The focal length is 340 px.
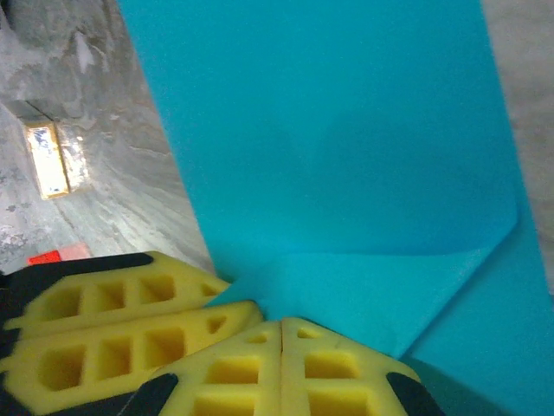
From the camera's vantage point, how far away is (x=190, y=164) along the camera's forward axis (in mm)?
117

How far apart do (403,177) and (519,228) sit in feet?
0.065

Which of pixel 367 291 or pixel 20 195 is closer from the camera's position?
pixel 367 291

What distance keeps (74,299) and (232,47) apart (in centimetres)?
8.4

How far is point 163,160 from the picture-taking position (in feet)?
0.433

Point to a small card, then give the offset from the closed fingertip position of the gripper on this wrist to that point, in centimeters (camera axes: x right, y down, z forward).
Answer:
(48, 159), offset (-17.2, -7.1, 15.6)

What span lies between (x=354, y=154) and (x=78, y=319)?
0.082 m

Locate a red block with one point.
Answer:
(54, 256)

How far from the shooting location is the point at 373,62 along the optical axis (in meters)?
0.060

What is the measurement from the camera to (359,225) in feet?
0.239

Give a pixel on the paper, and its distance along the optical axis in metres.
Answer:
[329, 130], 0.072 metres

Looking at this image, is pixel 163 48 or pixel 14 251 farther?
pixel 14 251

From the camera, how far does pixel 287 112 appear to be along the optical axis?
7.9 centimetres

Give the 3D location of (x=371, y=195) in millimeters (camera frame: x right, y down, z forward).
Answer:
(19, -3, 69)

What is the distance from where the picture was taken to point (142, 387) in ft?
0.197

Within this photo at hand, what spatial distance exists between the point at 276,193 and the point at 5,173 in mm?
681

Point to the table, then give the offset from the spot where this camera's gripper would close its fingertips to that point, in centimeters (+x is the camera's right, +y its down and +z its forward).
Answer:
(113,104), offset (-7.6, -8.3, 5.9)

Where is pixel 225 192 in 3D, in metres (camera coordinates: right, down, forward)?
(-0.017, -0.005, 0.107)

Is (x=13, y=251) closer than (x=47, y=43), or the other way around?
(x=47, y=43)

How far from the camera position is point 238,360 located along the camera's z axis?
2.80 inches

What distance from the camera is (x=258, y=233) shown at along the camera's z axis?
0.101 m
